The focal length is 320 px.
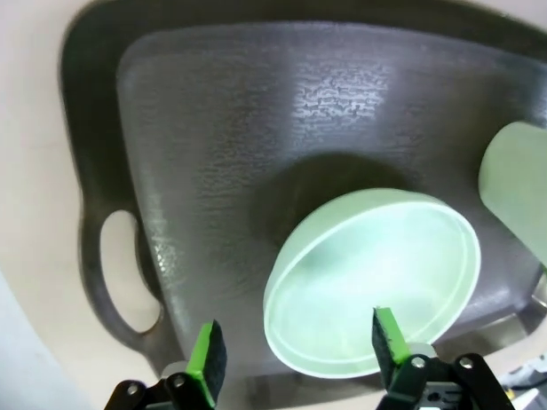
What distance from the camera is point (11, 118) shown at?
115 mm

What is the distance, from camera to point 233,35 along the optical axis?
0.406ft

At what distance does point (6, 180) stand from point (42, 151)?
3.0 centimetres

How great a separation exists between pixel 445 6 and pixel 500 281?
259mm

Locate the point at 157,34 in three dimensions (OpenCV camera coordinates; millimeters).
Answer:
(-49, -72, 117)

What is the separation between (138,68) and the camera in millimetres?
123

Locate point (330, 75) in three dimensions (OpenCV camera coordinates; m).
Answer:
(0.027, -0.061, 0.141)

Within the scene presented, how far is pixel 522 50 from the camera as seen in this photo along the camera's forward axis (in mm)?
152

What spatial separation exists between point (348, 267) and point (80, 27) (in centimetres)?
19.1

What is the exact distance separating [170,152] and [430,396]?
0.472 ft

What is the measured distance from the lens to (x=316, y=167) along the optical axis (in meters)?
0.164

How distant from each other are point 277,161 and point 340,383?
21.2 cm

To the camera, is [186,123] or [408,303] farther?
[408,303]

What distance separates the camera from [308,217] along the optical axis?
0.168 metres

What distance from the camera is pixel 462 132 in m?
0.173

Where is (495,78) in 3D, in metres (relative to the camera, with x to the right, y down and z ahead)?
(0.140, -0.080, 0.158)

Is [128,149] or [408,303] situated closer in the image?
[128,149]

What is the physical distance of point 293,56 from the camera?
134 millimetres

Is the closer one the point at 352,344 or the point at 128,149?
the point at 128,149

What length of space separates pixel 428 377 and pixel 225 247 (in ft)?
0.397

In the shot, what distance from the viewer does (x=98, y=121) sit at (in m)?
0.129
